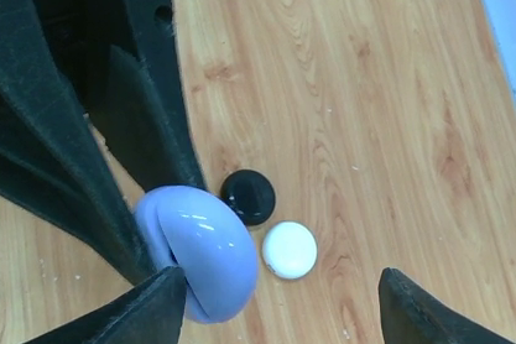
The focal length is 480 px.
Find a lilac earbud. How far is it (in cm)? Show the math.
Pixel: (191, 232)
Edge pixels: (164, 187), (240, 310)
Size in the image = sqrt((240 - 164)^2 + (310 - 187)^2) = 145 px
Actual size ≈ 4.8 cm
Depth = focal length * actual size / size in the image = 480 * 4.8 / 145 = 15.9 cm
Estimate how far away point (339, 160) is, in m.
0.485
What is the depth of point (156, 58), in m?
0.152
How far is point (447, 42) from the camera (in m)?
0.619
